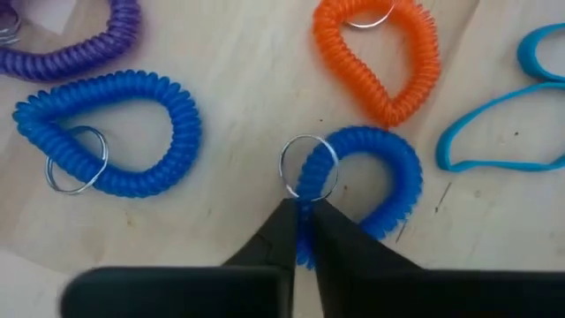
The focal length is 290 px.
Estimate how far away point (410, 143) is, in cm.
11.3
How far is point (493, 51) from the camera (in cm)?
11.5
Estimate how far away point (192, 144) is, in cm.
10.0
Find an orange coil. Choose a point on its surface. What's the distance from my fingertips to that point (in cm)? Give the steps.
Where the fingertips would meet: at (308, 209), depth ≈ 10.9 cm
Orange coil: at (389, 110), depth ≈ 10.8 cm
Ahead = object depth - fingertip depth = 10.8 - 10.9 = -0.1 cm
Right of the fingertips ≈ 3.1 cm
Down from the fingertips ≈ -3.7 cm
Straight-line distance = √(ahead² + right² + down²) = √((-0.1)² + 3.1² + (-3.7)²) = 4.8 cm
